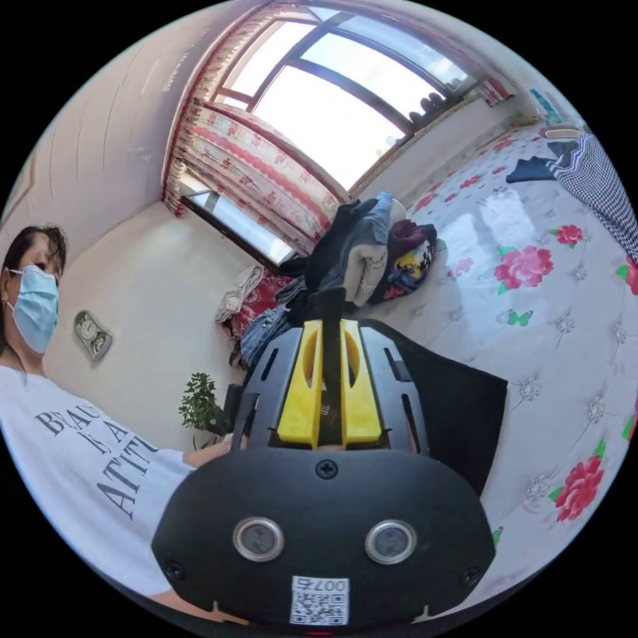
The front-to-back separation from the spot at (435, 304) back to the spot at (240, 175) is 0.977 m.
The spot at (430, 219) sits 0.686 m from the camera.
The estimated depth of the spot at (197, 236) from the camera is 1.870 m.
